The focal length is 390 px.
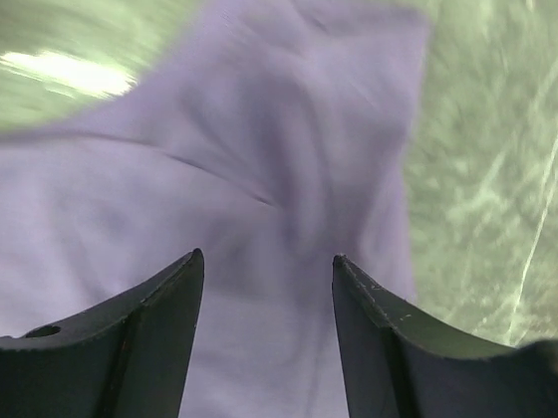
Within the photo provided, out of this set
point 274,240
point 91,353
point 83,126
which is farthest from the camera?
point 274,240

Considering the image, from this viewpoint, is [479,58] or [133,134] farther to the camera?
[479,58]

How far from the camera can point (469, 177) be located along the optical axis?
216mm

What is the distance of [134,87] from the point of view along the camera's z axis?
166 millimetres

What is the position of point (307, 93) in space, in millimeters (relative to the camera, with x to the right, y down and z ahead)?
(13, -54, 183)

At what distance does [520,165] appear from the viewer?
222mm

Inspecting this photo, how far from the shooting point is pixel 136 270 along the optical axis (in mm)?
184

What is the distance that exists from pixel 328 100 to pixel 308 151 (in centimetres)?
2.6

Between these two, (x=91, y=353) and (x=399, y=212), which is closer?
(x=91, y=353)

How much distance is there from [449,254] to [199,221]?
0.14 meters

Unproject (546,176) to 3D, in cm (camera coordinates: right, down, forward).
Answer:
(15.9, -1.9, 22.8)

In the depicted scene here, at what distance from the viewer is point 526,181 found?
0.741ft

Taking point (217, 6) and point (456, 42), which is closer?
point (217, 6)

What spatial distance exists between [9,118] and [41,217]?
0.139 ft

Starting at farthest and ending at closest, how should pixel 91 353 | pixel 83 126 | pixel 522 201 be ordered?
pixel 522 201, pixel 83 126, pixel 91 353

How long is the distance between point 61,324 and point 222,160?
113 millimetres

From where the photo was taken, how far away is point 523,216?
0.23 meters

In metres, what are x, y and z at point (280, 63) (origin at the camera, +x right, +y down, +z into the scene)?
(0.001, -0.066, 0.178)

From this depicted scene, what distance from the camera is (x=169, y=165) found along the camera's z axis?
0.18m

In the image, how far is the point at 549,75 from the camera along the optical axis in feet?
0.70

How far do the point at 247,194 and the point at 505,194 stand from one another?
0.498 ft

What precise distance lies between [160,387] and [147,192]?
0.323ft

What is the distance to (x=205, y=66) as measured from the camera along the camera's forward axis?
171 mm
